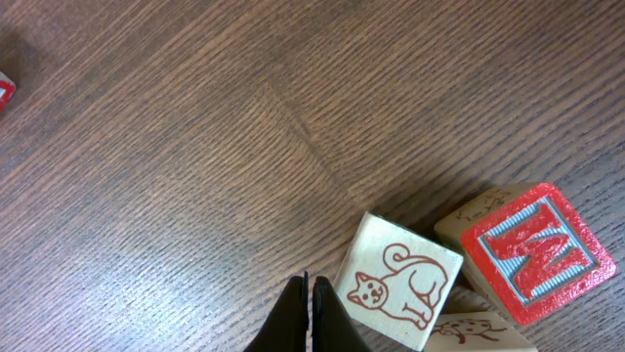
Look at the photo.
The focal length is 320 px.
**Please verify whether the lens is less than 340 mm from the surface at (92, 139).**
yes

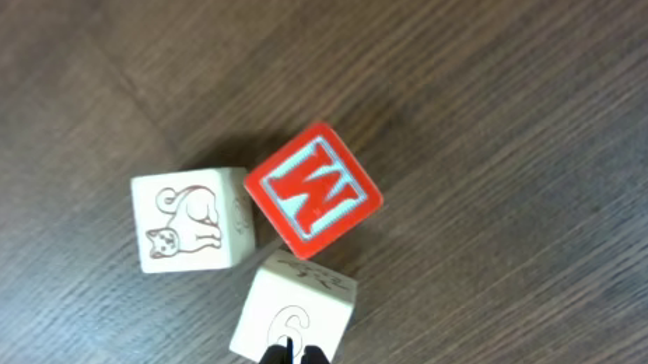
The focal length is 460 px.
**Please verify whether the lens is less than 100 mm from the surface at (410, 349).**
no

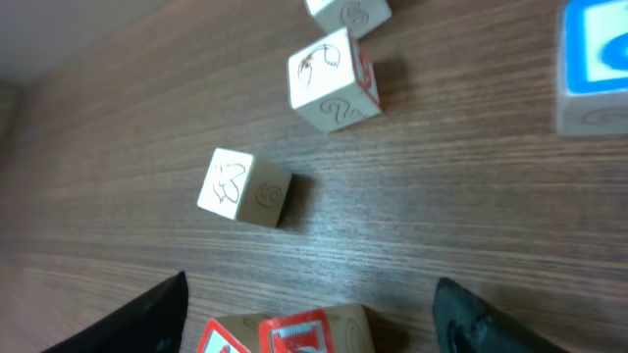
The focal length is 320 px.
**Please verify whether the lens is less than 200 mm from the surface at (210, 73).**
no

